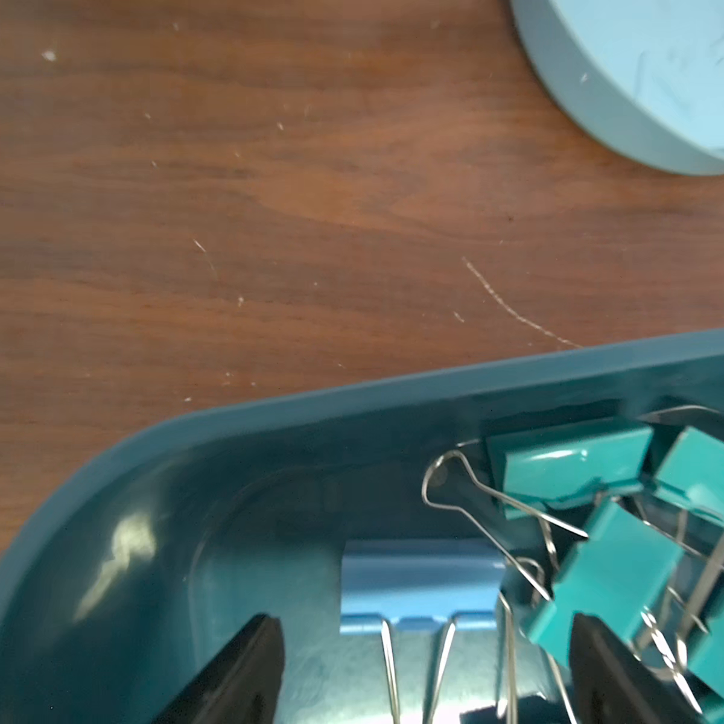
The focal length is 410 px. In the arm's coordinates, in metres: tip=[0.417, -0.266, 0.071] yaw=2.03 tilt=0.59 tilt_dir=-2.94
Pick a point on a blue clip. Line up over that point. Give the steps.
Blue clip: at (417, 589)
Where the gripper would land: (402, 566)
Gap right in the image ≈ 0.005 m
Gap up in the image ≈ -0.007 m
Image right, in the arm's axes = (cos(yaw), sin(yaw)) = (cos(2.03), sin(2.03)) = (-0.443, 0.896)
Image up, in the arm's axes = (-sin(yaw), cos(yaw)) = (-0.896, -0.443)
Move = gap right · image right + gap up · image up = 0.005 · (-0.443, 0.896) + (-0.007) · (-0.896, -0.443) = (0.004, 0.008) m
New position = tip + move = (0.417, -0.266) + (0.004, 0.008) = (0.421, -0.258) m
Length of the move = √(0.004² + 0.008²) = 0.009 m
Lined up already (within 0.02 m)? 0.009 < 0.02, so yes
